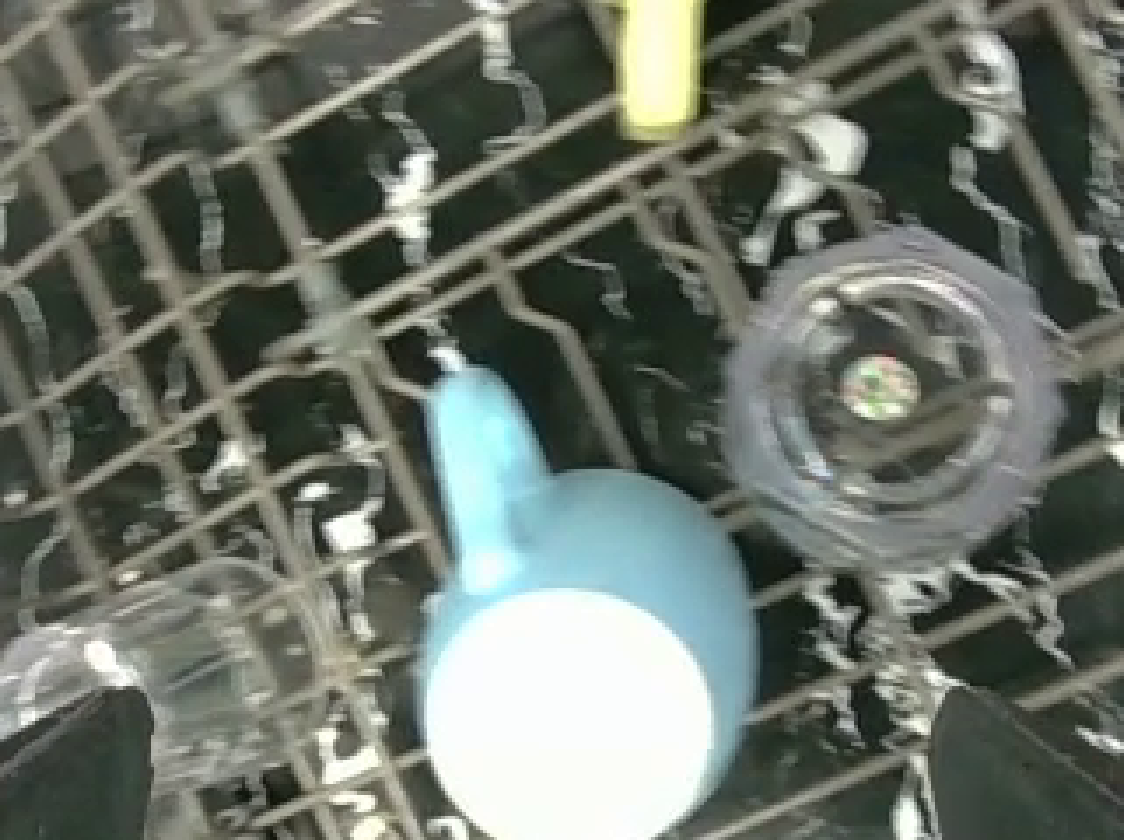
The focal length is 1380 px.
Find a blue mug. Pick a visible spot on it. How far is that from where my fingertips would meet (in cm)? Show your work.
Where the fingertips would meet: at (536, 719), depth: about 14.9 cm
Blue mug: at (590, 645), depth: about 27.6 cm
Ahead = object depth - fingertip depth = 27.6 - 14.9 = 12.7 cm
Right of the fingertips: about 0.9 cm
Down from the fingertips: about 0.2 cm
Total distance = sqrt(ahead^2 + right^2 + down^2) = sqrt(12.7^2 + 0.9^2 + 0.2^2) = 12.7 cm
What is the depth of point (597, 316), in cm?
42.2
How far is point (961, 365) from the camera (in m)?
0.279
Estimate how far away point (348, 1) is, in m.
0.436
